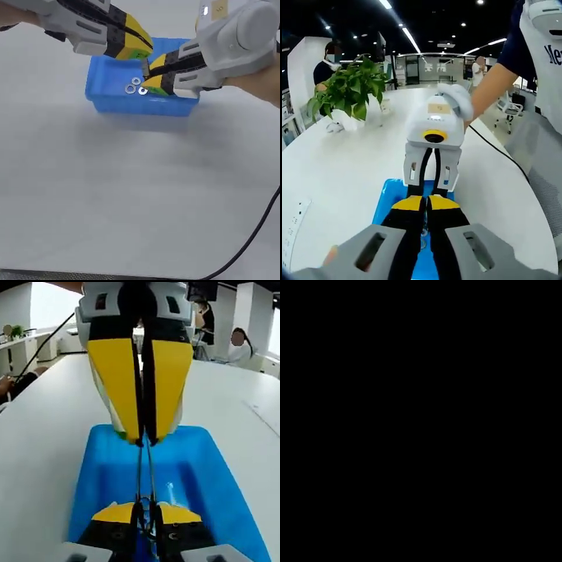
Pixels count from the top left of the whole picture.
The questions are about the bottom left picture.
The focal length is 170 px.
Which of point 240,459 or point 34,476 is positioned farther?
point 240,459

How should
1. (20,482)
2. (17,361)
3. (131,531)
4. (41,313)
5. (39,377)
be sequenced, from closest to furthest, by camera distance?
(131,531)
(20,482)
(39,377)
(17,361)
(41,313)

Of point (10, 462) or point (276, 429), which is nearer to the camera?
point (10, 462)

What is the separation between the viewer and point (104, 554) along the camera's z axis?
2.07 inches

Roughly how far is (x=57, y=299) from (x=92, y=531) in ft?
16.022

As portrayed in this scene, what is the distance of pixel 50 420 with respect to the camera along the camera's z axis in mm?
272

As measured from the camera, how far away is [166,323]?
0.088 meters

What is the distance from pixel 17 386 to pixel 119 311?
911 mm

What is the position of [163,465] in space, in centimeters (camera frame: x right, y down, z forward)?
(2.8, 5.2, 20.0)

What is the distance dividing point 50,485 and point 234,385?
0.582 m

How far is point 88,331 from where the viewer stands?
8.7 centimetres

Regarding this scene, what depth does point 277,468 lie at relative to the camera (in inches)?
7.78

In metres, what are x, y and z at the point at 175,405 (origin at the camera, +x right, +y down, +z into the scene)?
(0.016, -0.007, 0.076)

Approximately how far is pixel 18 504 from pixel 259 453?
339mm

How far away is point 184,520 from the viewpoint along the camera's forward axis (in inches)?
3.12

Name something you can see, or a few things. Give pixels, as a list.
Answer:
- thin tweezers [151, 471]

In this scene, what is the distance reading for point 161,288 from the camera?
0.102 meters

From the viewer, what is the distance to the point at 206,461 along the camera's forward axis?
0.544 ft
